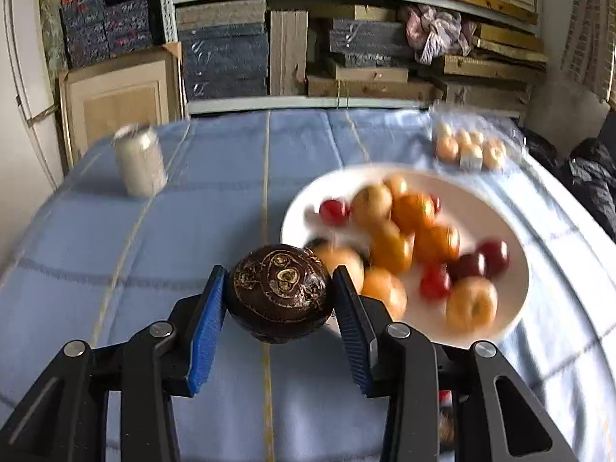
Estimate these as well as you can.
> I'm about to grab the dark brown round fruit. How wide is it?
4.0 cm
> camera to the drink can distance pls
36.1 cm
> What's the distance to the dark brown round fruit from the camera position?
10.2 cm
